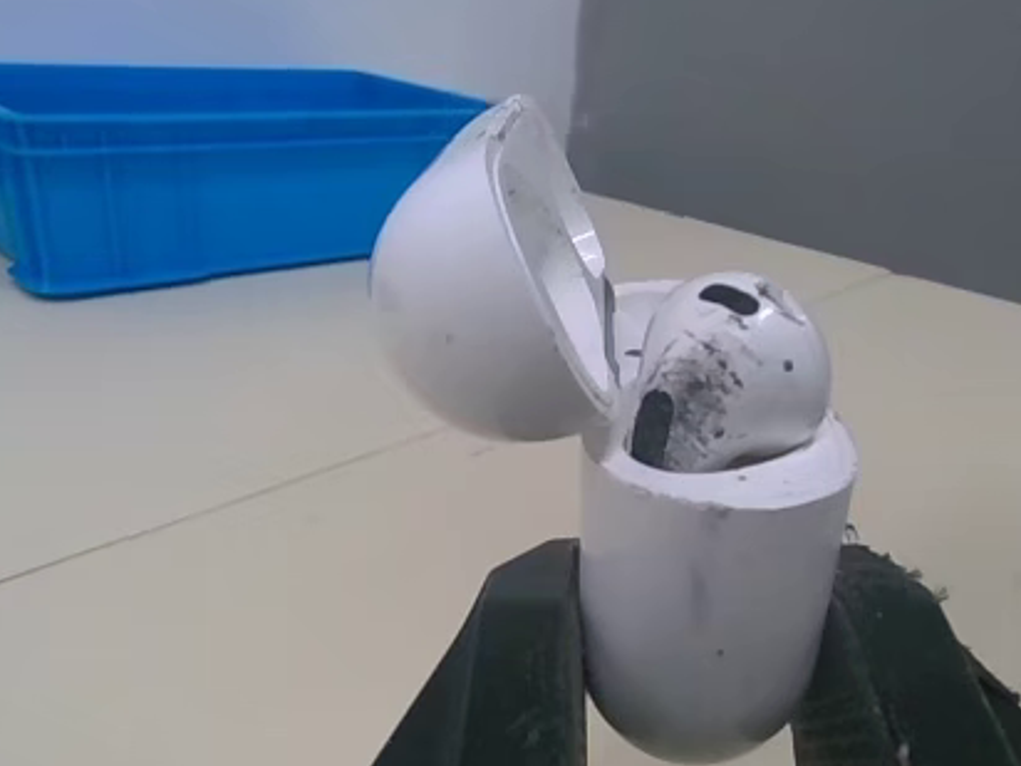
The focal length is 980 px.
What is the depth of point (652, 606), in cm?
7.1
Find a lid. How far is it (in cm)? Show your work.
Location: (491, 293)
Opposite edges: (443, 150), (540, 439)
Size in pixels = √((540 - 443)² + (439 - 150)²) = 305 px
True size ≈ 2.2 cm
Distance from the camera = focal length × true size / size in pixels = 980 × 2.2 / 305 = 7.1 cm
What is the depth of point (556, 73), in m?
0.843
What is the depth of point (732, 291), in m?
0.070
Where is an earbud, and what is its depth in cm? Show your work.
Location: (734, 378)
Opposite edges: (729, 273), (729, 467)
Size in pixels = 467 - 273 = 194 px
True size ≈ 1.4 cm
Distance from the camera = focal length × true size / size in pixels = 980 × 1.4 / 194 = 7.1 cm
